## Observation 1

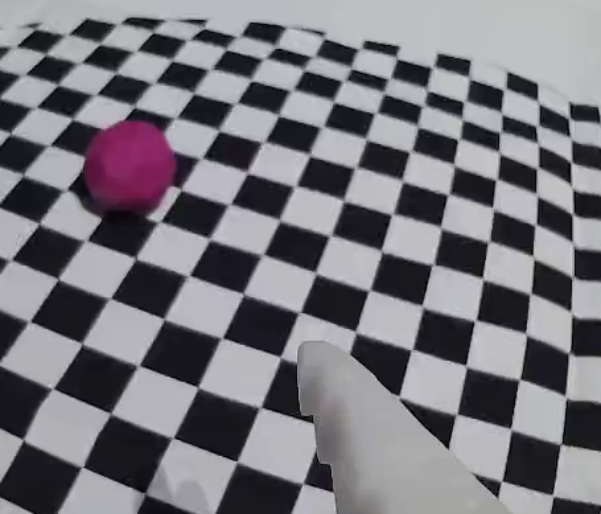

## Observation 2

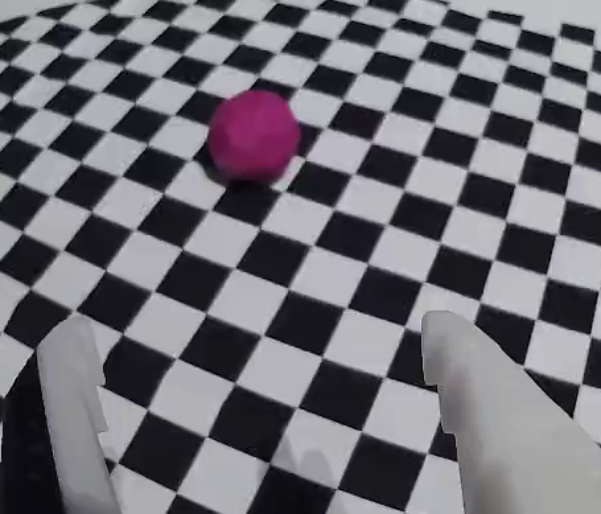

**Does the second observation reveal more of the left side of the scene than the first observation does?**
Yes.

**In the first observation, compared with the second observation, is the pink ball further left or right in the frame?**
Left.

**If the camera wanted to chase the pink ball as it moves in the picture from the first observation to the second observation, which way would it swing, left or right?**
Right.

